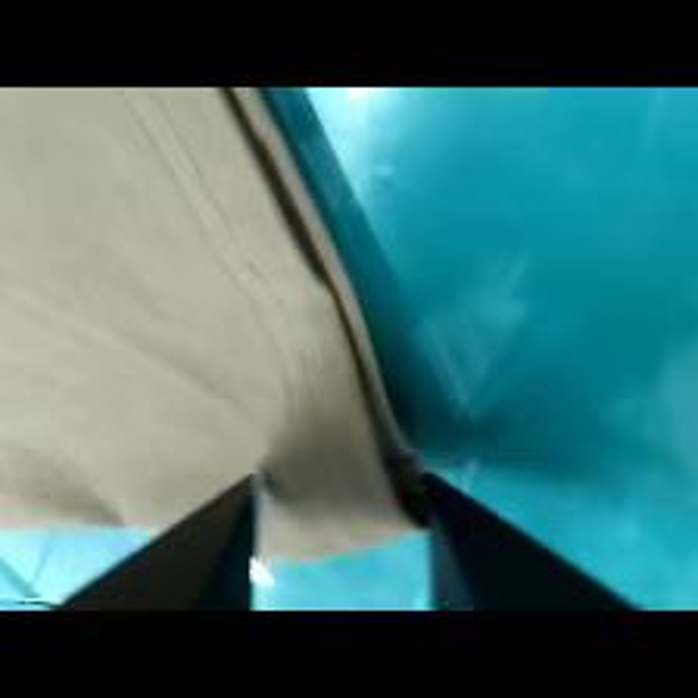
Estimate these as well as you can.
Work out which of pixel (447, 531) and pixel (182, 571) is closer to the camera.
Pixel (182, 571).

Q: distance between pixel (294, 244) and pixel (447, 531)?
Approximately 65 millimeters.

which is deeper pixel (294, 244) or pixel (606, 176)
Pixel (294, 244).

Depth of pixel (422, 288) from the viewer?
Approximately 142 millimeters.

What's the camera's distance to pixel (250, 475)?
Approximately 187 millimeters.

Is pixel (85, 119) out past 100 millimeters from the camera? Write 1 for yes and 0 for no.
1

